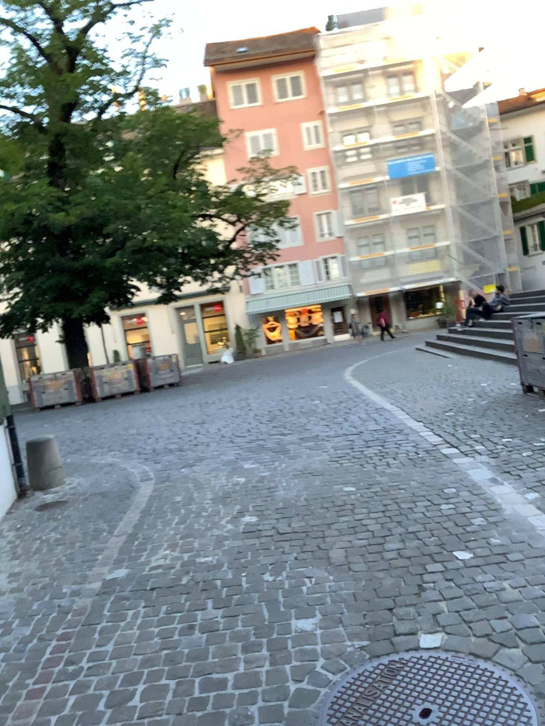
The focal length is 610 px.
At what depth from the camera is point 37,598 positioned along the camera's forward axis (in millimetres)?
3252

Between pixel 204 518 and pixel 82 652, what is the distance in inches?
62.1

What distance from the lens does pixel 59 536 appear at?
13.7 feet

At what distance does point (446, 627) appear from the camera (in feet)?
8.12

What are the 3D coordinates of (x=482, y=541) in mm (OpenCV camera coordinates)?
(1134, 1002, 3264)

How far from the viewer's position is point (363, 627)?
256 cm

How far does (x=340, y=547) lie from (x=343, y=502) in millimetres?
815

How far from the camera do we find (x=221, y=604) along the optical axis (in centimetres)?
293

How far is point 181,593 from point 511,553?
1681mm

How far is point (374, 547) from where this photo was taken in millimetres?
3389

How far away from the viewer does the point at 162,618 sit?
2.87 meters

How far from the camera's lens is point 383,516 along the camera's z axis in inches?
152

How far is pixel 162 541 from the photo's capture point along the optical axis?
386cm

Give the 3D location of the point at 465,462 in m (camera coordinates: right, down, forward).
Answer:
(1.53, 0.85, 4.80)

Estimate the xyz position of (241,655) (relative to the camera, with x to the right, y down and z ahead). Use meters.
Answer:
(-0.12, 1.22, 2.47)
